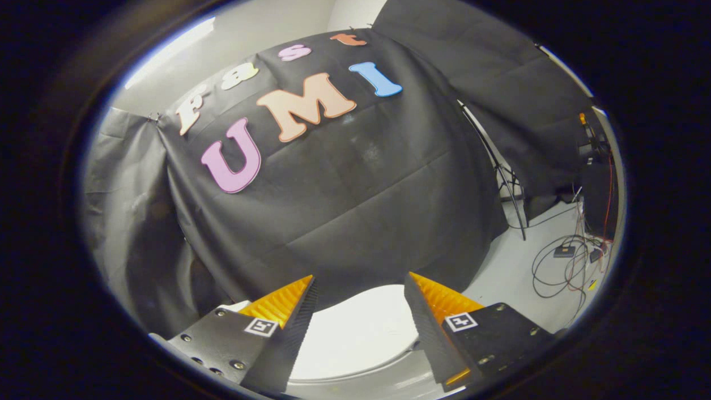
Work out how far the spot at column 467, row 282 is from the camera's viewpoint. (Unit: centimetres)
71.7 cm
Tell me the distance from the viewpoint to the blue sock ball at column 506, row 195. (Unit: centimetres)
no blue sock ball visible
Quick one: depth of the thin stand leg at column 504, row 180 (centimetres)?
76.5 cm
Work out how far the black cloth wall at column 345, row 194 is from the camera's viewpoint. (Unit: centimetres)
71.1 cm
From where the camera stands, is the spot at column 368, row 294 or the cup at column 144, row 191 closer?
cup not found
